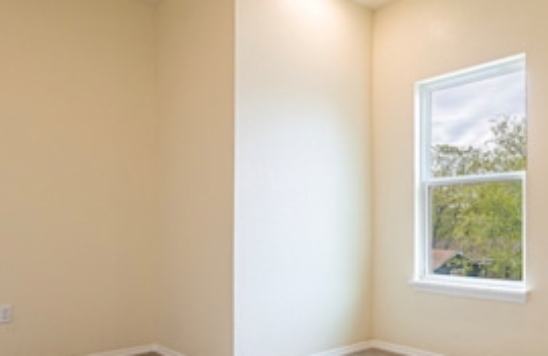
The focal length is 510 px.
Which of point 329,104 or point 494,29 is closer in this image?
point 494,29

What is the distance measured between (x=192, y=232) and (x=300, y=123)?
43.2 inches

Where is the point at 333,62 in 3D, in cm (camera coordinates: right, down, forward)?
(49, -88, 394)

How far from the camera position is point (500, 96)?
10.8 feet

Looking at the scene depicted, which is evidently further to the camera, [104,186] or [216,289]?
[104,186]

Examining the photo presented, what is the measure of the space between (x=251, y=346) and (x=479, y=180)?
1900 millimetres

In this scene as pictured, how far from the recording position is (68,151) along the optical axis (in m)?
4.11

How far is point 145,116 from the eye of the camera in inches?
174

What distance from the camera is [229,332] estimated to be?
132 inches

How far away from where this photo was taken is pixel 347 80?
4023mm

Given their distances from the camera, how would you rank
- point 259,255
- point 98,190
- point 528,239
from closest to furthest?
point 528,239 → point 259,255 → point 98,190

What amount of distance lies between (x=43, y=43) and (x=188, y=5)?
1.02m

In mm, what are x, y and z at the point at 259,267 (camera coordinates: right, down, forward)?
(-56, 601, 3455)

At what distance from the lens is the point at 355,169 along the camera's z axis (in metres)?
4.02

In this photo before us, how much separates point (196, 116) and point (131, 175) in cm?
84

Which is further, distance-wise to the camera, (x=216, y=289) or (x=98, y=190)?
(x=98, y=190)

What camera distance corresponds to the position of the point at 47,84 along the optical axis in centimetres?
407

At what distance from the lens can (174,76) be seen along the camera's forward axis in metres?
4.21

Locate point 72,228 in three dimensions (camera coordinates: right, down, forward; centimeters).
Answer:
(-137, 38, 409)

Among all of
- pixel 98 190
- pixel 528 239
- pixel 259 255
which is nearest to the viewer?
pixel 528 239

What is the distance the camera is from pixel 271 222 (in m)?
3.55

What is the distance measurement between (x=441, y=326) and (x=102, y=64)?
320 cm

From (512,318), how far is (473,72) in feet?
5.62
